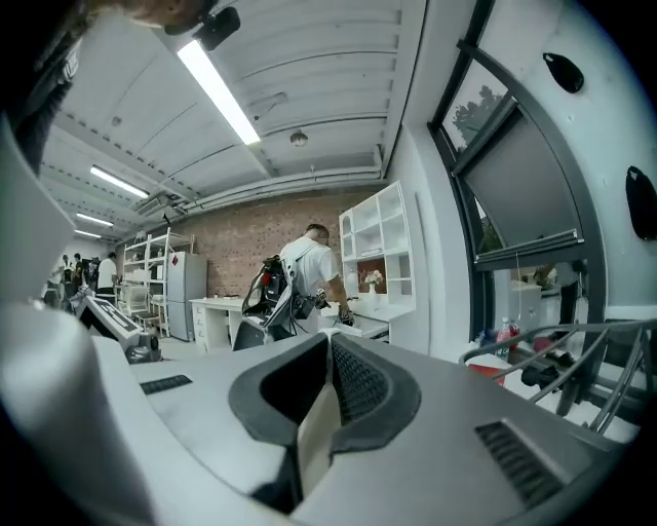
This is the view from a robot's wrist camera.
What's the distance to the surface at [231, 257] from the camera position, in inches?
It's 101.6 in away.

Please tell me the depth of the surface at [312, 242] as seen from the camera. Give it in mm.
Looks like 994 mm.

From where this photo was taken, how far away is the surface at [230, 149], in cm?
Approximately 180.0 cm.

